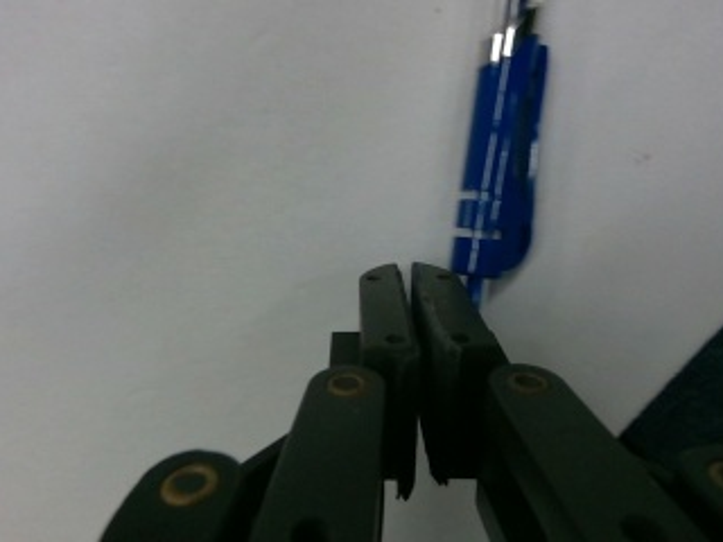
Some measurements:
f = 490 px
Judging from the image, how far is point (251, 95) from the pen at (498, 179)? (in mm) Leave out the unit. 62
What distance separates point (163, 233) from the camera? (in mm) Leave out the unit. 123
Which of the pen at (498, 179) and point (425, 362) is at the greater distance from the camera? pen at (498, 179)
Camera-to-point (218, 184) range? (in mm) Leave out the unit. 121
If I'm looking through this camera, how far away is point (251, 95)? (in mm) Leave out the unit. 118
